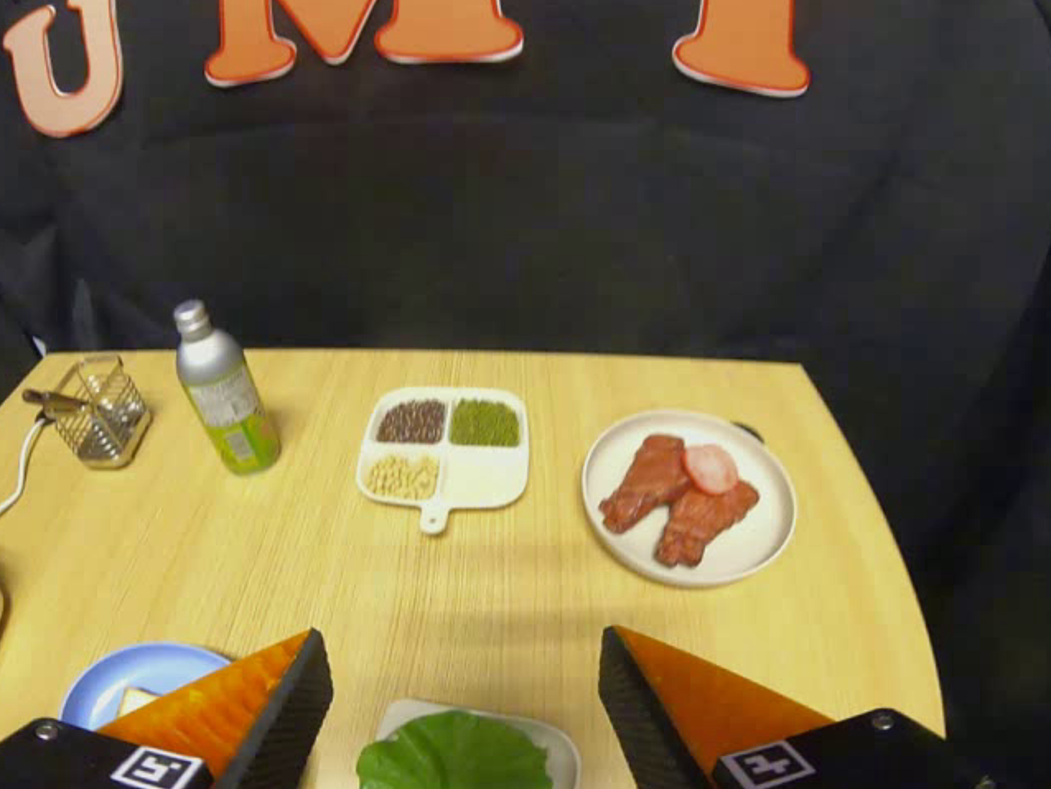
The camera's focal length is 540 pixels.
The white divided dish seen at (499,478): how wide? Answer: 162 mm.
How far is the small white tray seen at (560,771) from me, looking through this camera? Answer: 279 mm.
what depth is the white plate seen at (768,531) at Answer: 409 mm.
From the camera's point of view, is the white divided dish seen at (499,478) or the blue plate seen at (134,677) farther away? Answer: The white divided dish.
